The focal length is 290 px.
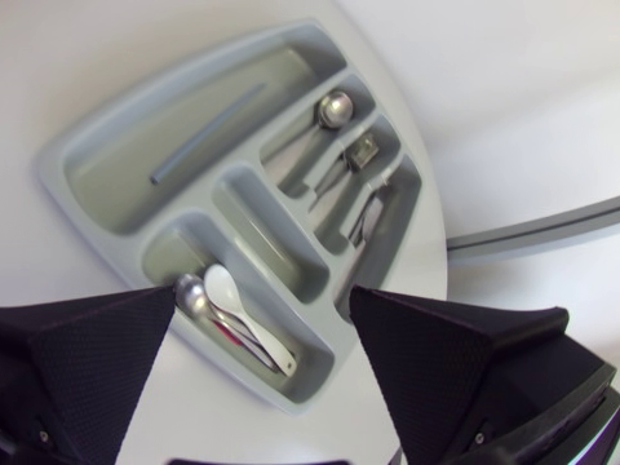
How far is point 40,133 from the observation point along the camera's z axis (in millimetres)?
136

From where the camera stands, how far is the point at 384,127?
374 millimetres

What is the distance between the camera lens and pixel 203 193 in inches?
7.28

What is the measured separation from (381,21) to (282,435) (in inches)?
29.27

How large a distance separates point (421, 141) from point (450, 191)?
0.781 feet

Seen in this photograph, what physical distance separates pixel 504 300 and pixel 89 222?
1201 mm

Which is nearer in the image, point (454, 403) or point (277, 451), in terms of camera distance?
point (454, 403)

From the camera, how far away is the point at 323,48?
12.90 inches

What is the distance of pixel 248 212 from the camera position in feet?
0.774

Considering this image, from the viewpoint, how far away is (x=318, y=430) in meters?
0.270

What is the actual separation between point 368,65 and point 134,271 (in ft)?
1.830

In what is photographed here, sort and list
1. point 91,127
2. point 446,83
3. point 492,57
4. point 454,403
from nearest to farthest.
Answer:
point 454,403, point 91,127, point 492,57, point 446,83

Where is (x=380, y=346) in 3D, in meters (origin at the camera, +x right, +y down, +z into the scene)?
(0.025, 0.038, 0.093)

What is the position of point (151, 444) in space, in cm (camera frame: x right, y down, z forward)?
(-11.1, 16.6, 15.6)

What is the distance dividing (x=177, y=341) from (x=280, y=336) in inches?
3.62

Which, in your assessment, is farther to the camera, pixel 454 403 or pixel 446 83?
pixel 446 83

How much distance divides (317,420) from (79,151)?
327mm

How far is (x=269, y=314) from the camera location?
23.6 centimetres

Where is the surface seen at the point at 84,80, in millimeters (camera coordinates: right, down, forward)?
(-179, -124, 162)

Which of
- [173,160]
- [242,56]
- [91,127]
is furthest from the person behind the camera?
[242,56]

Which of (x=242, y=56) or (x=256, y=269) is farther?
(x=242, y=56)

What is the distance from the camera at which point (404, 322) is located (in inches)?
3.17

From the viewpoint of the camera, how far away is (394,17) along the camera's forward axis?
49.8 cm
